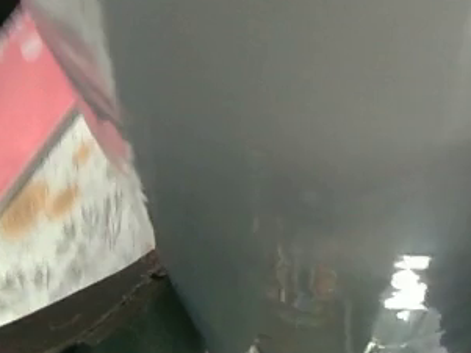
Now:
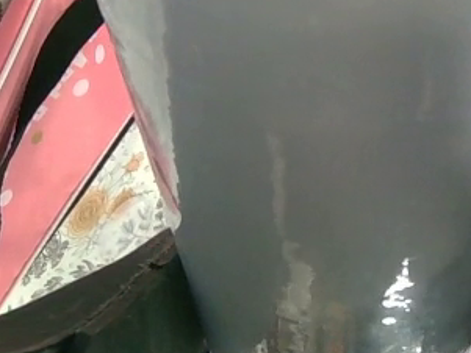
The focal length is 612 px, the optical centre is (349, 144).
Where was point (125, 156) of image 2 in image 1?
[74, 146]
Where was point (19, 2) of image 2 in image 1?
out of view
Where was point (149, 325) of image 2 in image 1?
on the gripper
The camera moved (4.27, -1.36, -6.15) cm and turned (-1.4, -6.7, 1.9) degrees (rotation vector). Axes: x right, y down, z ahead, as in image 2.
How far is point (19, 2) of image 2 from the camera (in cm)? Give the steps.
Same point in image 1: out of view, so can't triangulate
Estimated depth ~ 30.6 cm
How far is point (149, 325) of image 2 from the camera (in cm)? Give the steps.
Same point in image 1: it moves with the camera, so can't triangulate
Estimated depth ~ 9.6 cm
